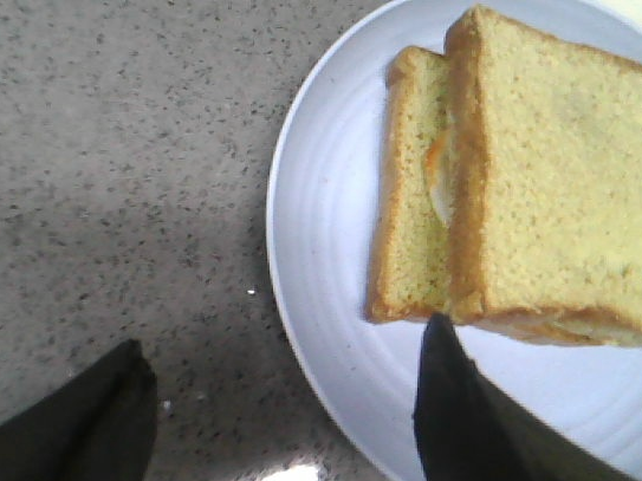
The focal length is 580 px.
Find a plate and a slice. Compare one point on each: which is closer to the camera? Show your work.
Plate: at (610, 398), depth: about 25.8 cm
Slice: at (408, 283), depth: about 22.5 cm
Comparison: 22.5 < 25.8
Answer: slice
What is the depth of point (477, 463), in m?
0.090
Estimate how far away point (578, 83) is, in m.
0.222
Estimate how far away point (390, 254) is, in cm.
22.6
